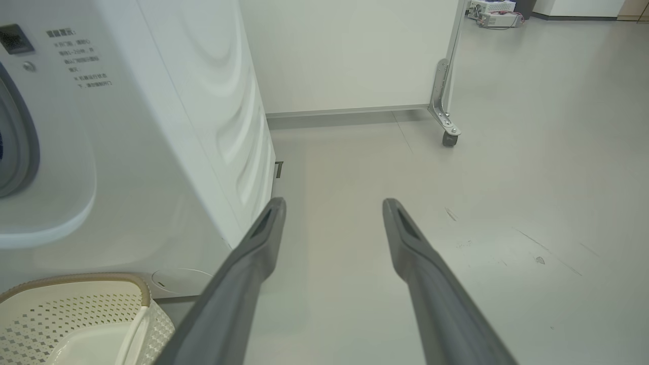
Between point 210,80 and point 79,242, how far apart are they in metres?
0.280

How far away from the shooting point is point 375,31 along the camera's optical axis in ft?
2.370

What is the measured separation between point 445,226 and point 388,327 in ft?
0.912

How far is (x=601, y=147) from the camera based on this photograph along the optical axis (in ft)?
2.529

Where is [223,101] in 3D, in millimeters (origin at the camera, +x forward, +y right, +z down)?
(373, -153, -123)

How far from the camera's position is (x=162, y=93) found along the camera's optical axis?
22.7cm

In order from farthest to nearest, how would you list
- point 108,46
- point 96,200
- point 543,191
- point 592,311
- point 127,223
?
point 543,191
point 592,311
point 127,223
point 96,200
point 108,46

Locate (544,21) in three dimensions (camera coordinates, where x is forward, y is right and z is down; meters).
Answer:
(2.122, 1.962, -1.453)

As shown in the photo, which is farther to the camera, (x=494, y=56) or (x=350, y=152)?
(x=494, y=56)

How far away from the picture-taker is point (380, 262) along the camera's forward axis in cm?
52.7

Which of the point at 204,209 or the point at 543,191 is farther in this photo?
the point at 543,191

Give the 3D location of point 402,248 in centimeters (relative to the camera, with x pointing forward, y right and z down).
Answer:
(8.2, 2.5, 2.2)

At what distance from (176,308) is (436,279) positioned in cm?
54.9

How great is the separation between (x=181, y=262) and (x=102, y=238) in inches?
4.18

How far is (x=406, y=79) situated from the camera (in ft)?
2.729

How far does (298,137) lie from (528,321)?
30.52 inches

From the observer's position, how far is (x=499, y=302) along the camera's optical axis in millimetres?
452

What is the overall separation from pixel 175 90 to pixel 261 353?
1.357ft

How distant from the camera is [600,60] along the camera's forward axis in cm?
134.9

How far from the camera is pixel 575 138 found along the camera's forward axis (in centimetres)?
81.7

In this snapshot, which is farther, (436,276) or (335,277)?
(335,277)

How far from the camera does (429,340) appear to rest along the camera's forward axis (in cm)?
6.3

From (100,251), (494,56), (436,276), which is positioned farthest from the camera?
(494,56)
